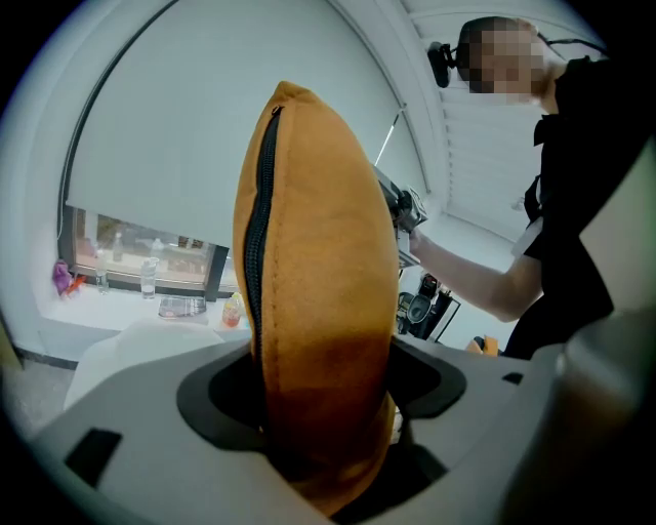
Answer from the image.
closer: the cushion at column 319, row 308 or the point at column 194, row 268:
The cushion at column 319, row 308
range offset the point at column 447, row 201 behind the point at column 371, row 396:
2621 millimetres
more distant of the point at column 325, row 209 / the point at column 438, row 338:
The point at column 438, row 338
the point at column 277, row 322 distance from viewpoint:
54 millimetres
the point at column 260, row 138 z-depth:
56 millimetres
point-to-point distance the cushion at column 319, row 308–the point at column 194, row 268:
1213 millimetres
